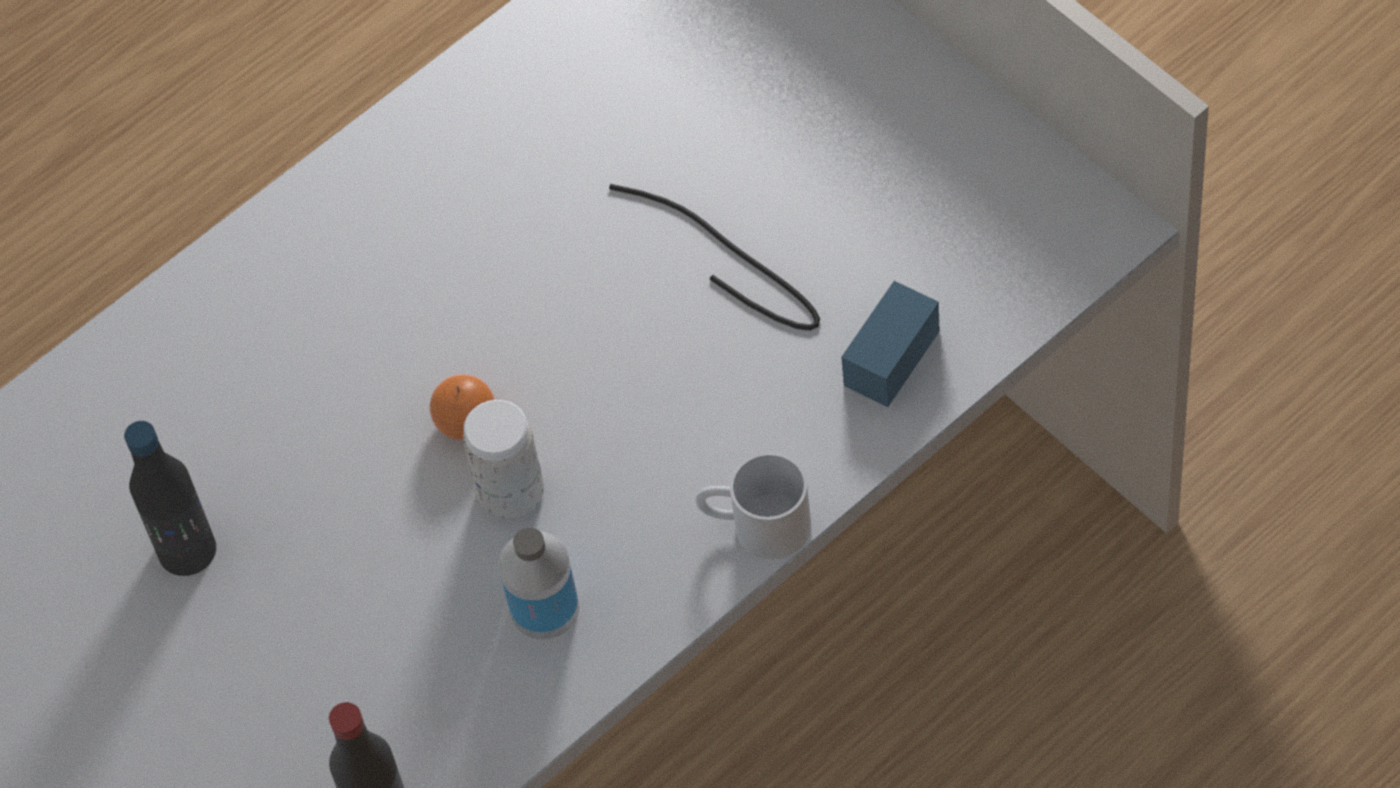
- Which is farther from the spot the photo was taken from, point <938, 750> or the bottle at pixel <168, 504>? Return JSON.
- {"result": "point <938, 750>"}
- Report the depth value at the block at pixel <890, 343>. Give it in m. Return JSON.
- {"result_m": 3.67}
- For this image, determine the depth of the jar at pixel <503, 459>. Give it in m. Return JSON.
- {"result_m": 3.56}
- From this vantage point, how far off is point <151, 323>? Give it in m. Return JSON.
- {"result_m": 3.82}
- Estimate the camera's range to point <462, 419>. Give it in m. Return JSON.
- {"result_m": 3.67}
